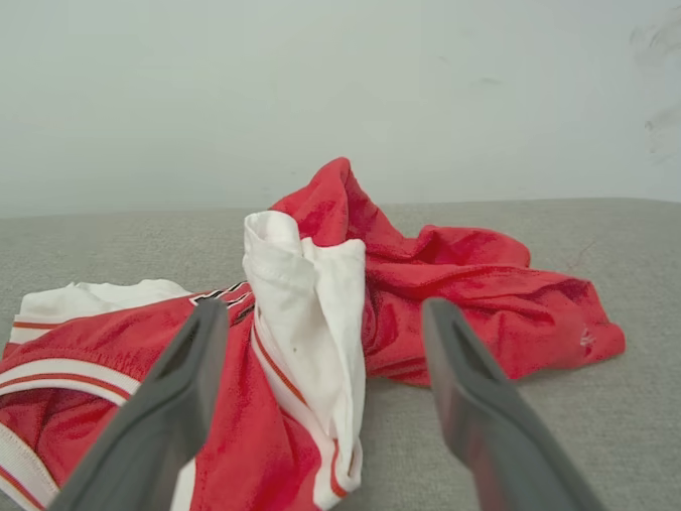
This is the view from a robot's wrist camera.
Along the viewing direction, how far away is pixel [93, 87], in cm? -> 58.1 cm
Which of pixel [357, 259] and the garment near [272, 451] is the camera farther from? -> Pixel [357, 259]
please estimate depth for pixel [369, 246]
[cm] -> 30.7 cm
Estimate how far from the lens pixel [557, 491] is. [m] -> 0.066 m
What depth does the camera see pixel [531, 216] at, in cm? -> 44.5 cm
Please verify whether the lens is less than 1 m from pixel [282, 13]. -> Yes
